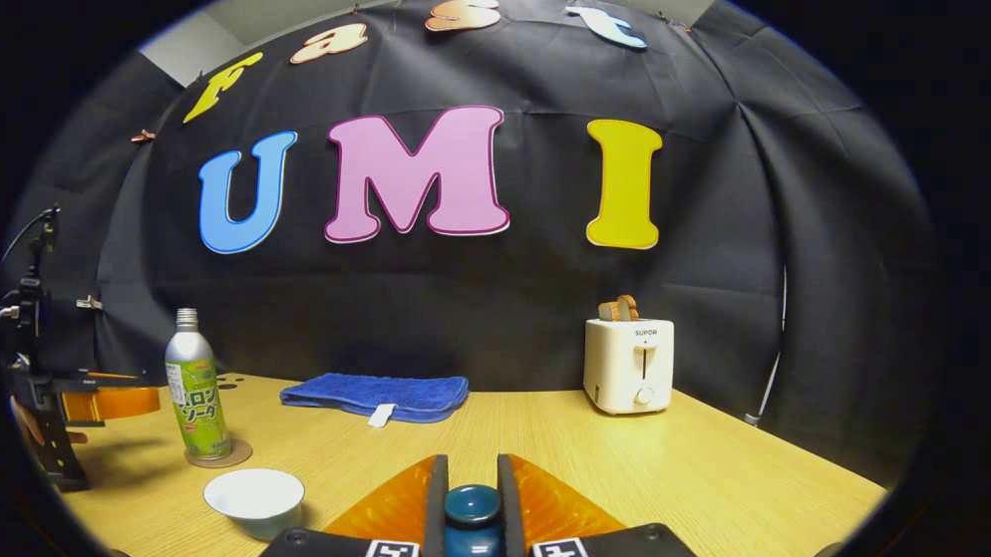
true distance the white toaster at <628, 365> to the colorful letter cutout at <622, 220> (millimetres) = 329
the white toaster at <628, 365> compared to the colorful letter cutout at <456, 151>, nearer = white toaster
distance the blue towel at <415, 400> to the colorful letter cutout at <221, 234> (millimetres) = 661
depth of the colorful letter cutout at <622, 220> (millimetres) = 560
